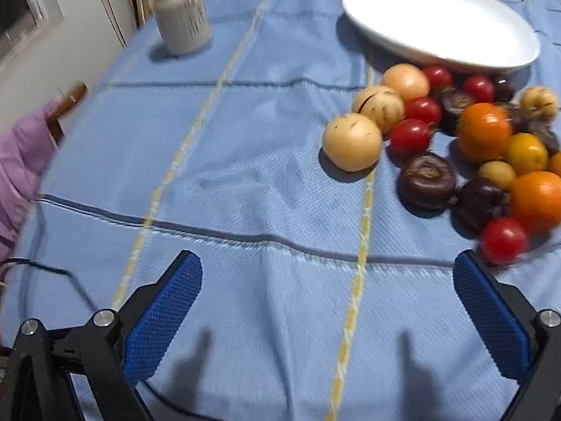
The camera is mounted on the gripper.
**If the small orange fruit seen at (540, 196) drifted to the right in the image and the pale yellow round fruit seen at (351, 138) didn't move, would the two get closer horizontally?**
No

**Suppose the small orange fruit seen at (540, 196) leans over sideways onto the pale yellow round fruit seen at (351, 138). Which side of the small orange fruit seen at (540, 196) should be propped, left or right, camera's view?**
Left

